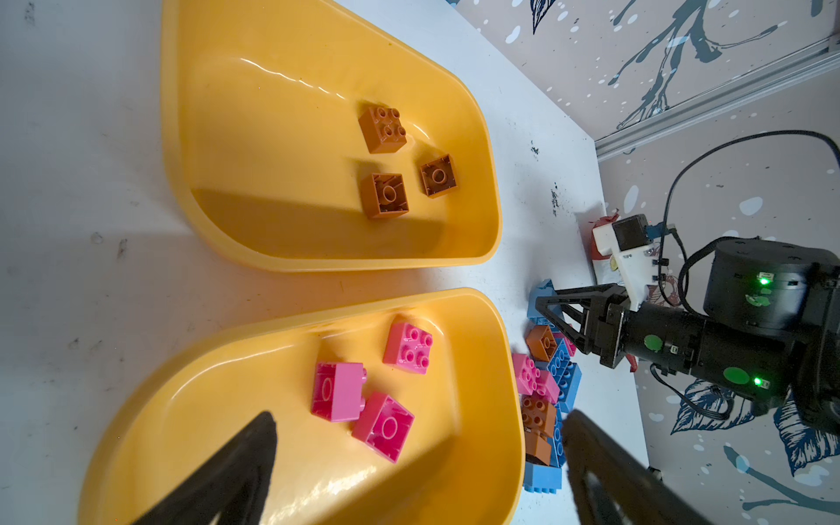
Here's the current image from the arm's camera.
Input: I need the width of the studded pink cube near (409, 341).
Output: 3.7 cm
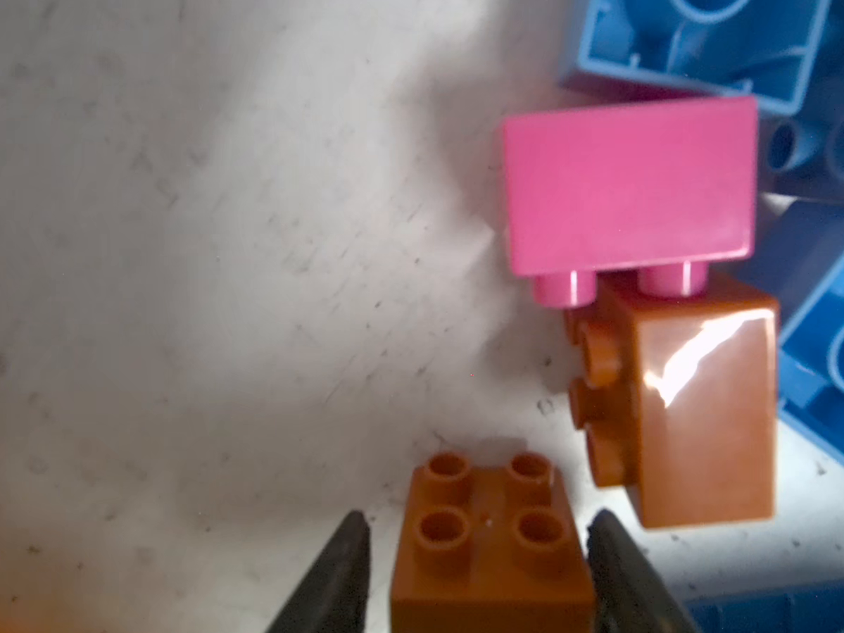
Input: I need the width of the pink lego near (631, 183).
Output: 3.1 cm
